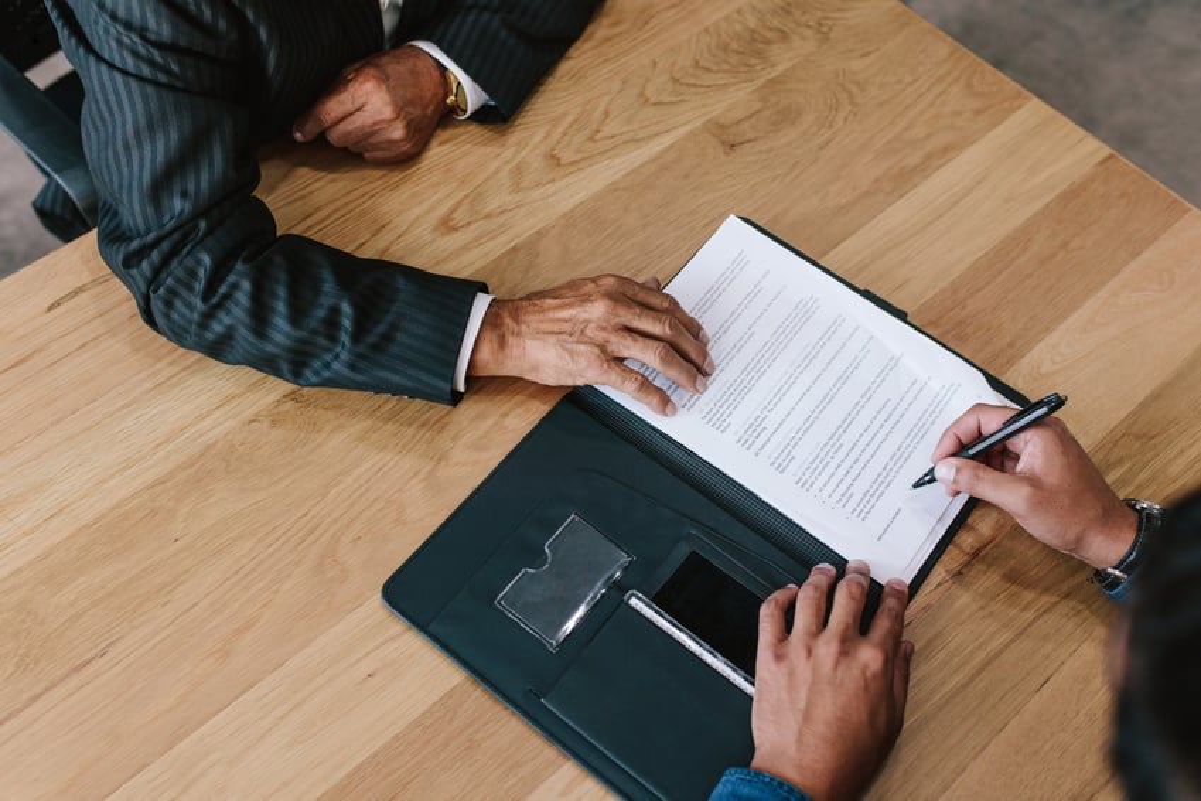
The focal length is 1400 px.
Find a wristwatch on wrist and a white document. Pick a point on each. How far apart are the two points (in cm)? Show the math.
Wristwatch on wrist: at (1136, 546), depth ≈ 102.7 cm
White document: at (816, 401), depth ≈ 108.0 cm
Offset in the image plane ≈ 25.1 cm
Depth offset = 108.0 − 102.7 = 5.3 cm
Total distance = √(offset in the image plane² + depth offset²) = √(25.1² + 5.3²) = 25.7 cm
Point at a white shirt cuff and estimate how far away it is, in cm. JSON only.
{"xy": [470, 338], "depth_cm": 108.6}
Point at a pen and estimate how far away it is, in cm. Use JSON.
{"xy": [1005, 430], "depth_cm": 102.6}
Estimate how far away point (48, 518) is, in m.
1.03
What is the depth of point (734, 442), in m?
1.06
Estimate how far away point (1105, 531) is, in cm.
103.1
